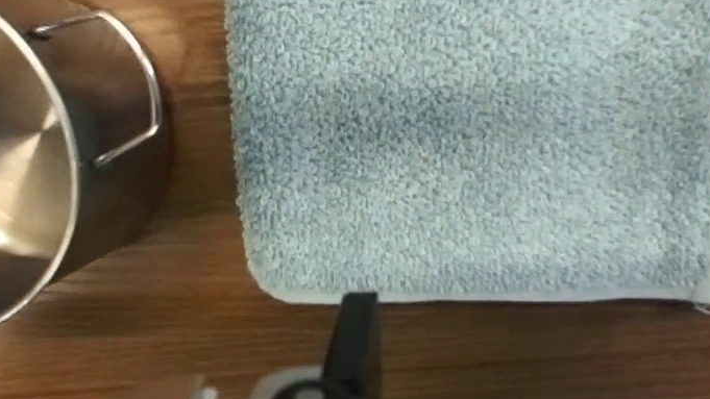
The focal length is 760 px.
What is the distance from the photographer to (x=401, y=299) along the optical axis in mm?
234

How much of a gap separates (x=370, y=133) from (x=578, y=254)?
7.1 centimetres

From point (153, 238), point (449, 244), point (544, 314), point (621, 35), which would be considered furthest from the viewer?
point (153, 238)

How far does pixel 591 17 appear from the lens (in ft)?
0.668

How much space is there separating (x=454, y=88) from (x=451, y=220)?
0.039 meters

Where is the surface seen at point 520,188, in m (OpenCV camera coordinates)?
(0.048, -0.003, 0.218)

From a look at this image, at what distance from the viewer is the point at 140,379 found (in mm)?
283

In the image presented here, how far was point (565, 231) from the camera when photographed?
216 millimetres

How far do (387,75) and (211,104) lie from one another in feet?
0.211

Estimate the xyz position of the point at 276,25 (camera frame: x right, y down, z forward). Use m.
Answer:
(-0.022, -0.051, 0.231)

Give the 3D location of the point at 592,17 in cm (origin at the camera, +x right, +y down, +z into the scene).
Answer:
(6.5, -5.0, 20.4)

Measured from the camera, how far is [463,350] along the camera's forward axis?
256 millimetres

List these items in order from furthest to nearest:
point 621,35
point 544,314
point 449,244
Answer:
point 544,314 → point 449,244 → point 621,35

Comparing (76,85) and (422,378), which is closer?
(76,85)

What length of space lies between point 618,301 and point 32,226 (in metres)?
0.198

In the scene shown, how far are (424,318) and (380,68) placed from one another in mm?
86

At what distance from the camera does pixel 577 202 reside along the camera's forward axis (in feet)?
0.701

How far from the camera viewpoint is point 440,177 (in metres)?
0.224

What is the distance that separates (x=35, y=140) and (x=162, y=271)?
0.059 metres

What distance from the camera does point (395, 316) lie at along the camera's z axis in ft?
0.848

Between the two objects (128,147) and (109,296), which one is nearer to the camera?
(128,147)

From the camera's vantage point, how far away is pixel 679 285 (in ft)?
0.691

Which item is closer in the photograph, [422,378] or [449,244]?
[449,244]
